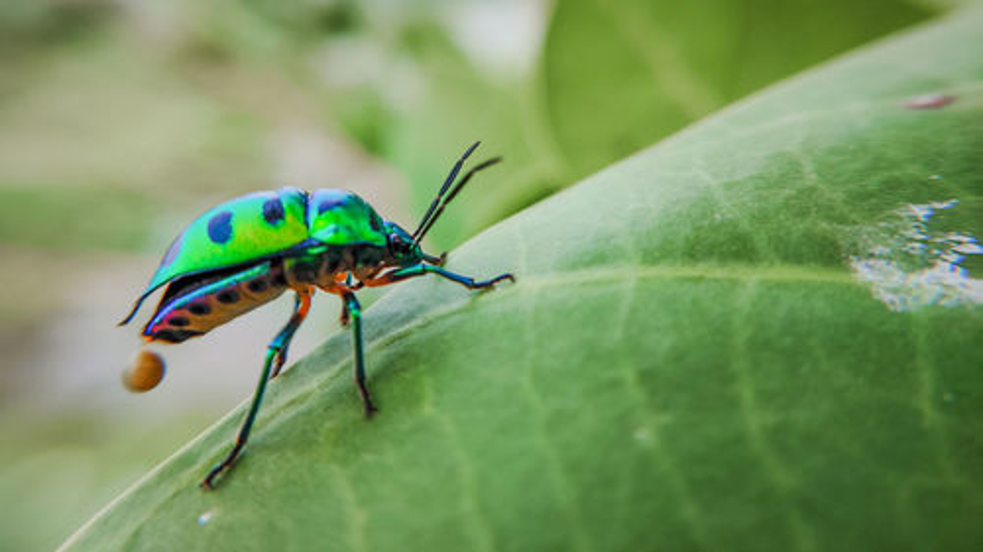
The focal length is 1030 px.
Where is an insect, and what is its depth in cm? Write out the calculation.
Location: (297, 264)
Endpoints: (120, 323), (498, 158)
Apparent size = √((498 - 120)² + (323 - 158)²) = 412 px
True size ≈ 2.0 cm
Distance from the camera = focal length · true size / apparent size = 1030 · 2.0 / 412 = 5.0 cm
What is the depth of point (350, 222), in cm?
5.1
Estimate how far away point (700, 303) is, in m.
0.04
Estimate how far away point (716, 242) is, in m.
0.04
